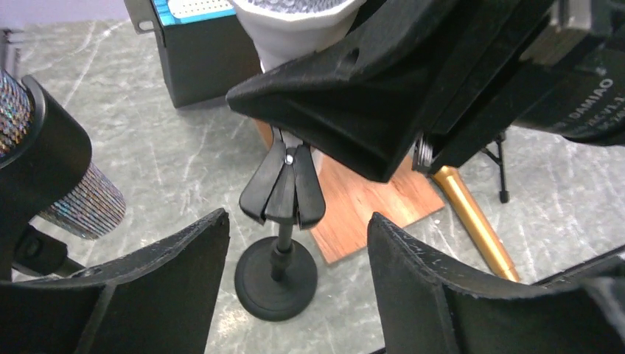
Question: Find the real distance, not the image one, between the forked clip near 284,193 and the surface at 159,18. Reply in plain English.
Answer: The estimated distance from the surface at 159,18 to the forked clip near 284,193 is 8.2 inches.

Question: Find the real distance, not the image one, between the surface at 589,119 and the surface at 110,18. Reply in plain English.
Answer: The estimated distance from the surface at 110,18 to the surface at 589,119 is 30.6 inches.

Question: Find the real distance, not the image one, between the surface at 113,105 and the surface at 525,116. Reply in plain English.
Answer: The estimated distance from the surface at 525,116 to the surface at 113,105 is 23.3 inches.

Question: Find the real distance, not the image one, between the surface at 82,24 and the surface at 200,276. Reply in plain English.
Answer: The estimated distance from the surface at 200,276 to the surface at 82,24 is 28.3 inches.

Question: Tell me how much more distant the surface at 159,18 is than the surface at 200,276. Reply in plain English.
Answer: The offset in depth of the surface at 159,18 relative to the surface at 200,276 is 5.9 inches.

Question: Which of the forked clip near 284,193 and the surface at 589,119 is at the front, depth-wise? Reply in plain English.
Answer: Between the forked clip near 284,193 and the surface at 589,119, the one that comes first in depth is the surface at 589,119.

